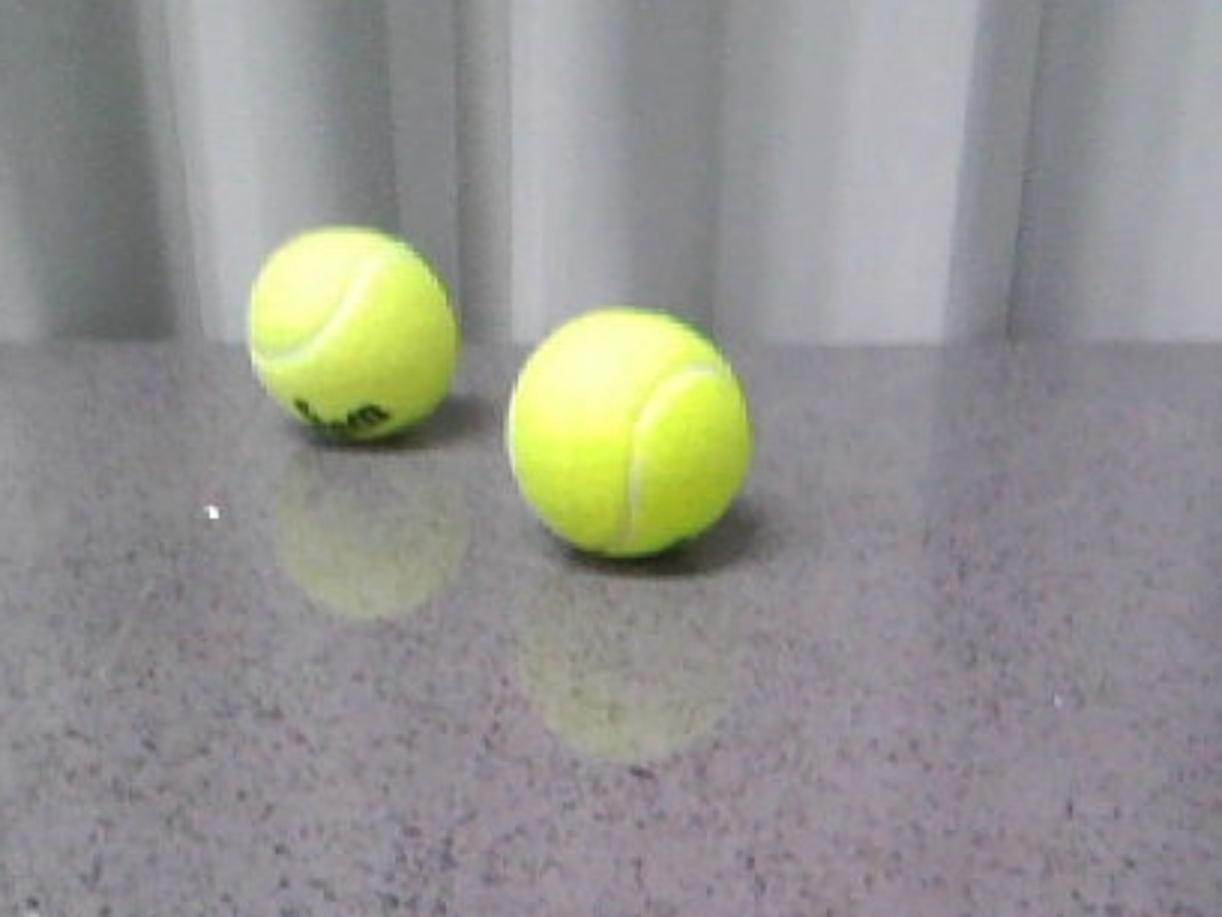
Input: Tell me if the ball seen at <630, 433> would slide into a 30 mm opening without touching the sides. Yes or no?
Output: no
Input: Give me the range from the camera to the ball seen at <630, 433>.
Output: around 377 mm
